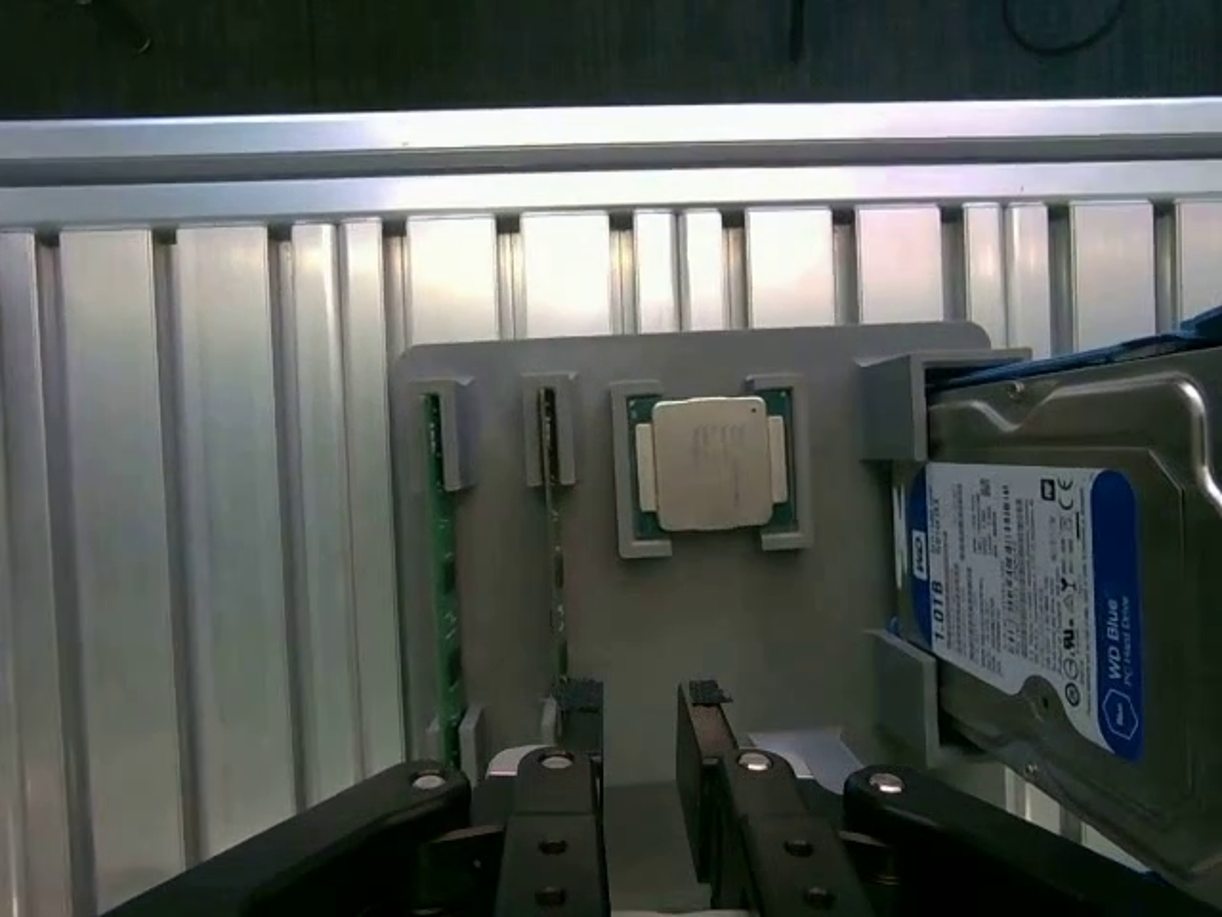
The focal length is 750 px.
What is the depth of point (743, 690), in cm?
26.2
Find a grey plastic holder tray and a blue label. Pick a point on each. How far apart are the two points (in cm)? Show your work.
Grey plastic holder tray: at (736, 612), depth ≈ 26.2 cm
Blue label: at (1114, 505), depth ≈ 15.0 cm
Difference across the image ≈ 7.2 cm
Depth difference = 26.2 - 15.0 = 11.2 cm
Distance = sqrt(difference across the image^2 + depth difference^2) = sqrt(7.2^2 + 11.2^2) = 13.3 cm
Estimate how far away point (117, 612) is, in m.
0.260
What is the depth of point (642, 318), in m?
0.266
